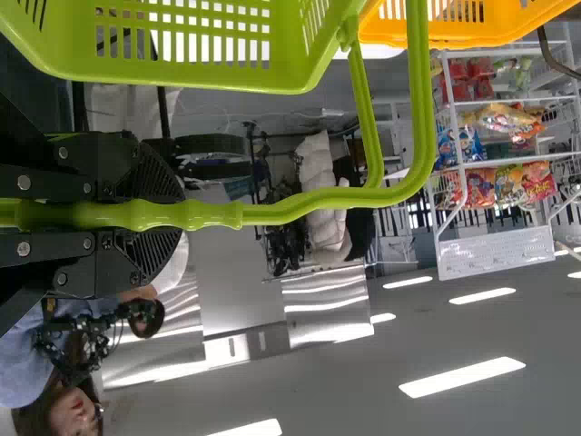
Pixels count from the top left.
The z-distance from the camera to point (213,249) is 495.1 cm.
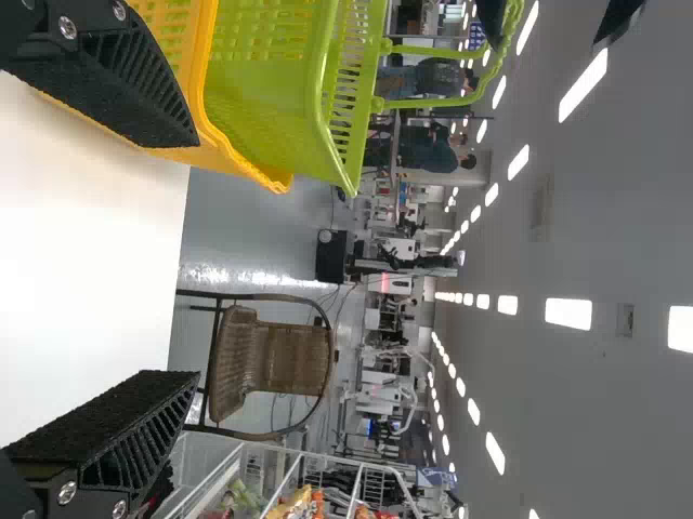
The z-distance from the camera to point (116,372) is 56.4 cm.
